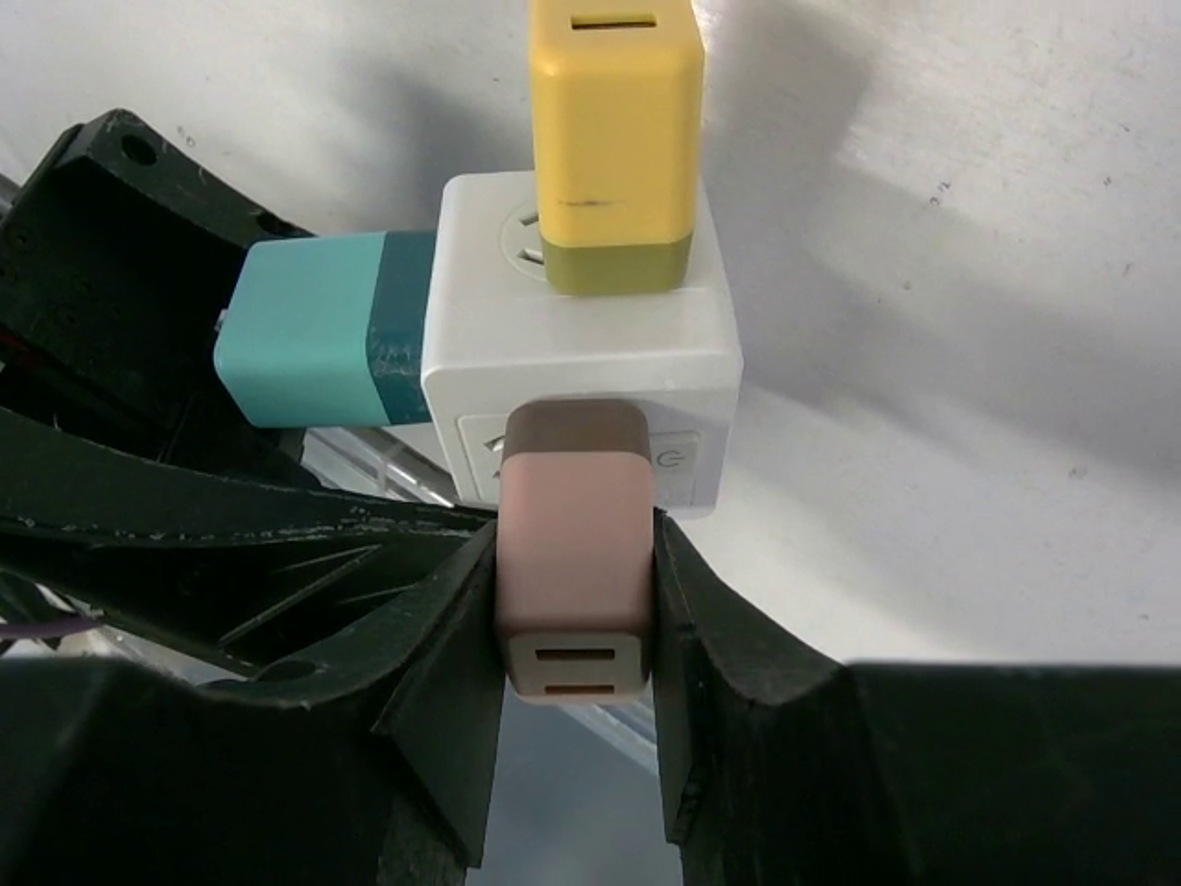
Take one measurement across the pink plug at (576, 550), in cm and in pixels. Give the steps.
True size: about 2.5 cm
Opposite edges: (498, 549), (653, 552)
Size in pixels = sqrt((653 - 498)^2 + (552 - 549)^2) = 155 px
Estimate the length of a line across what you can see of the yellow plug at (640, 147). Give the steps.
True size: about 2.4 cm
Opposite edges: (534, 147), (698, 147)
Size in pixels = 698 - 534 = 164 px
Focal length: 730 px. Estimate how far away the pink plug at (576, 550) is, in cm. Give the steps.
Depth = focal length * true size / size in pixels = 730 * 2.5 / 155 = 11.8 cm
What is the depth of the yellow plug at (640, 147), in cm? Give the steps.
Depth = focal length * true size / size in pixels = 730 * 2.4 / 164 = 10.7 cm
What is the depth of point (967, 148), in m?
0.14
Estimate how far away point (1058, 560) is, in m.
0.18
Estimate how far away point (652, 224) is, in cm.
11.5
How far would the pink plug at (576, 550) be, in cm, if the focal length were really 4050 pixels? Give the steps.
Depth = focal length * true size / size in pixels = 4050 * 2.5 / 155 = 65.3 cm
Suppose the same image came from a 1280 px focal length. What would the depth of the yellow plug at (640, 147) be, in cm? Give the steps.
Depth = focal length * true size / size in pixels = 1280 * 2.4 / 164 = 18.7 cm
